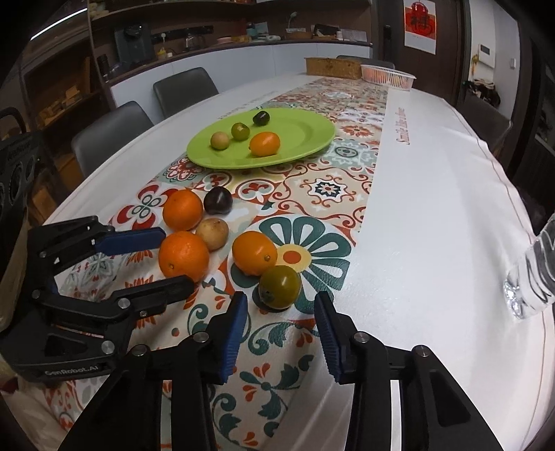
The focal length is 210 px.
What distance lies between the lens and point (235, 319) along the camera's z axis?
9.3 centimetres

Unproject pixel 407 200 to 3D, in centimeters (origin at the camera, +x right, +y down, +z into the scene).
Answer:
(13.5, -4.2, 19.8)

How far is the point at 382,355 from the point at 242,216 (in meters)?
0.167

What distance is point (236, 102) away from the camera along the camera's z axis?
0.502 metres

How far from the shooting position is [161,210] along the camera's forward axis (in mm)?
220

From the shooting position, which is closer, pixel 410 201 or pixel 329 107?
pixel 410 201

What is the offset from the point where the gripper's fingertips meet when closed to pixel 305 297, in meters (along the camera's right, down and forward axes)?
(0.016, 0.004, 0.015)

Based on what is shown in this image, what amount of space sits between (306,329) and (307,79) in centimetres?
91.5

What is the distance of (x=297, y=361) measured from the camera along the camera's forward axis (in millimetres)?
116

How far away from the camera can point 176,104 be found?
0.860 metres

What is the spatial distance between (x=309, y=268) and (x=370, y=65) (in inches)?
51.06

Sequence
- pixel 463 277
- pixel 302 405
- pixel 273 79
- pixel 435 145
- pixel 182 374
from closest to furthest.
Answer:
pixel 182 374 → pixel 302 405 → pixel 463 277 → pixel 435 145 → pixel 273 79

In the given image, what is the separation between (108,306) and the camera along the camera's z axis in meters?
0.078

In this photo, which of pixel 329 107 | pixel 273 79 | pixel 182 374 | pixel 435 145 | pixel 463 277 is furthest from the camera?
pixel 273 79

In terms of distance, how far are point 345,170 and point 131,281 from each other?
258 millimetres

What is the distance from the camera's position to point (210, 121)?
0.410 meters

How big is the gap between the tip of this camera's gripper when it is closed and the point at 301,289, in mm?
23

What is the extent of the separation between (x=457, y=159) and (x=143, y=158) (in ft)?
1.933

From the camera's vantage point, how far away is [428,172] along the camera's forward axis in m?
0.231

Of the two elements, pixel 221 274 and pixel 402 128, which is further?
pixel 402 128

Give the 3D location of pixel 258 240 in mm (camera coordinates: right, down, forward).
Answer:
(-15, 1, 144)

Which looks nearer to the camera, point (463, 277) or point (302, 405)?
point (302, 405)

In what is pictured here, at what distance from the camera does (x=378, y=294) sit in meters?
0.139

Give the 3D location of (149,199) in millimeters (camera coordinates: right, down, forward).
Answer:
(-172, -52, 239)

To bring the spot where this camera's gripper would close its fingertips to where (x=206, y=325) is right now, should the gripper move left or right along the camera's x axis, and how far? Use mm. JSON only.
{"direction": "left", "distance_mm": 53}

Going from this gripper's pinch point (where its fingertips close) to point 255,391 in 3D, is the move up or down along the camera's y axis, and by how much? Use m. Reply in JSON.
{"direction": "down", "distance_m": 0.056}

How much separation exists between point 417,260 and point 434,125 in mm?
442
